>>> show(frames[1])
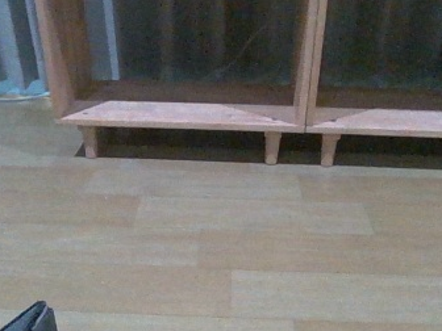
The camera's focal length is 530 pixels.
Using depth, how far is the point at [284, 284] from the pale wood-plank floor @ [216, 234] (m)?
0.193
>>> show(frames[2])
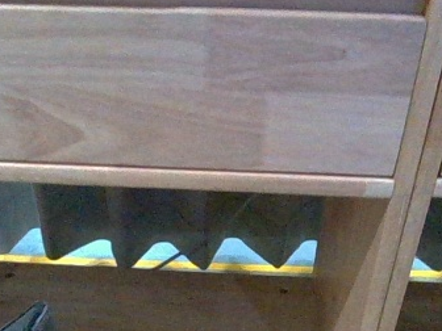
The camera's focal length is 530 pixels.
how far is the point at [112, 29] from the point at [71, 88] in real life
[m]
0.060
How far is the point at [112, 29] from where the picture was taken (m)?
0.398
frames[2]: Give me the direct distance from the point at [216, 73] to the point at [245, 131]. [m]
0.054
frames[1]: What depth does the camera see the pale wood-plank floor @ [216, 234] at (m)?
1.041
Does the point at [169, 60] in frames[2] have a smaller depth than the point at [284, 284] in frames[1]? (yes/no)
Yes
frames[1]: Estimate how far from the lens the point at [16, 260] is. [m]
0.947
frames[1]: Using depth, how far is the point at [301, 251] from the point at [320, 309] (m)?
0.164
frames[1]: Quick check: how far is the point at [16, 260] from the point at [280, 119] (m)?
0.716
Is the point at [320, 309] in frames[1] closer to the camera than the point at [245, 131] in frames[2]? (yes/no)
No
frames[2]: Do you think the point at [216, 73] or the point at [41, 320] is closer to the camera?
point at [41, 320]
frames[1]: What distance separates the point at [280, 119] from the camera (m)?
1.336
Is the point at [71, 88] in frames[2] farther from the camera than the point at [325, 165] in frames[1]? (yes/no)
No
